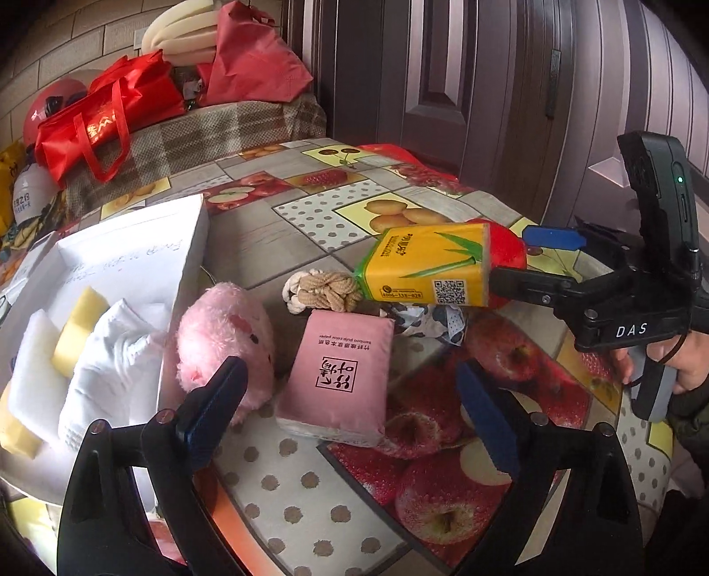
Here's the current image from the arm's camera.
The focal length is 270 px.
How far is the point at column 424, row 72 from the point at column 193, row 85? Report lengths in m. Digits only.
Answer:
0.674
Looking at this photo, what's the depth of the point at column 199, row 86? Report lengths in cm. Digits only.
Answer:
53.0
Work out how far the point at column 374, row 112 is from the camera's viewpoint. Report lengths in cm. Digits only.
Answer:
75.7
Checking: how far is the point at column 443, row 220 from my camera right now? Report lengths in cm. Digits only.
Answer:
30.6
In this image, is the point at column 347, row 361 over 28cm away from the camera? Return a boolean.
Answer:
false
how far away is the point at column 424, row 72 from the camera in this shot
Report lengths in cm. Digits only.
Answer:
57.2
